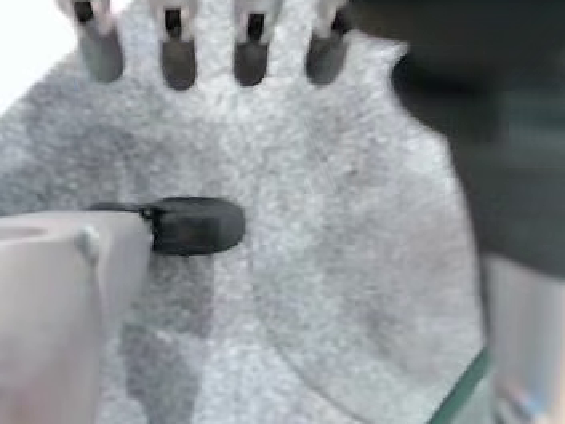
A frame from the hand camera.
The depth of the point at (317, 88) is 0.632m.
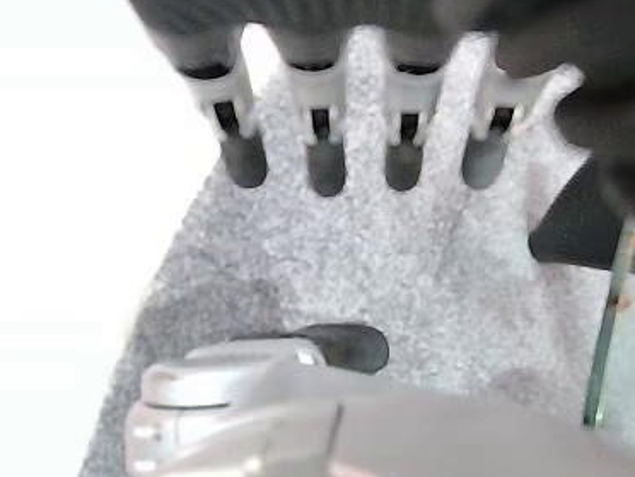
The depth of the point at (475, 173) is 0.208m.
